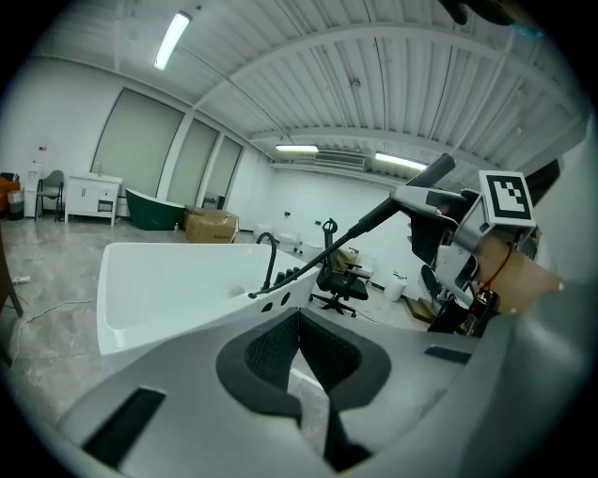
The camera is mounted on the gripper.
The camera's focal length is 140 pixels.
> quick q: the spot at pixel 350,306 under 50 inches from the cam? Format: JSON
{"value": false}
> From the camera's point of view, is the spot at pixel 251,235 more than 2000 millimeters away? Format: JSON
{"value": true}
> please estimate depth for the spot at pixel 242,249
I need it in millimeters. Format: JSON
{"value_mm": 1328}
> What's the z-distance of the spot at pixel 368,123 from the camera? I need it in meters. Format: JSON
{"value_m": 1.93}
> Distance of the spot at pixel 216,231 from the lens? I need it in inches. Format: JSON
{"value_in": 94}
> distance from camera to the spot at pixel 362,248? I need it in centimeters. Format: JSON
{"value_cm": 356}
